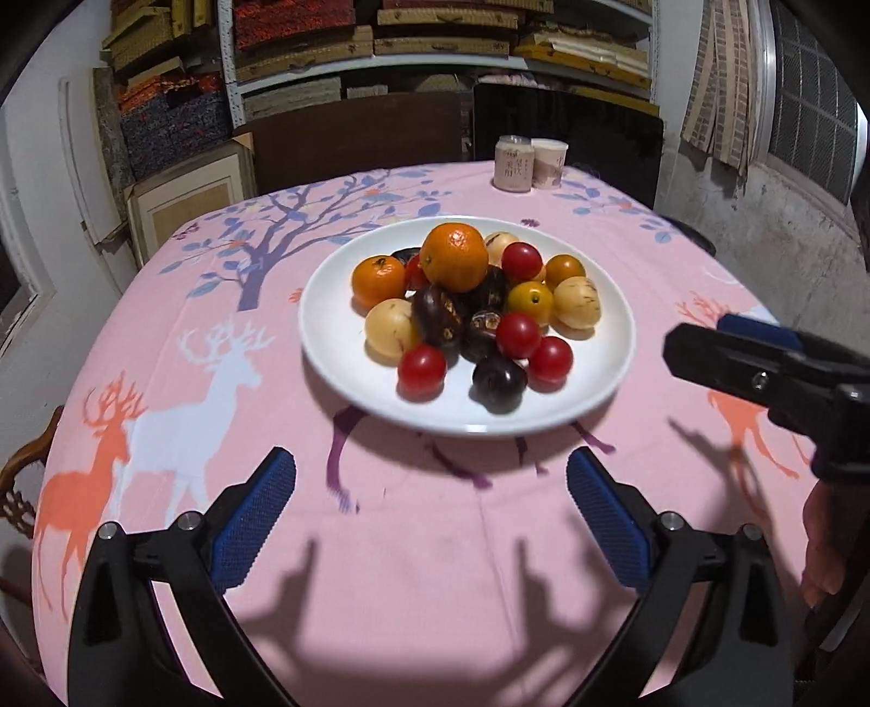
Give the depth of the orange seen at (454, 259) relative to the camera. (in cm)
20.6
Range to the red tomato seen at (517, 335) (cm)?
19.3
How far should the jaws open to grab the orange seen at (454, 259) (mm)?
46
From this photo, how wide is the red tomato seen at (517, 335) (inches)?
1.0
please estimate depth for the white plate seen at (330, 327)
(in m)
0.243
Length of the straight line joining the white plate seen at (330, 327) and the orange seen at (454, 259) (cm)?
10.5
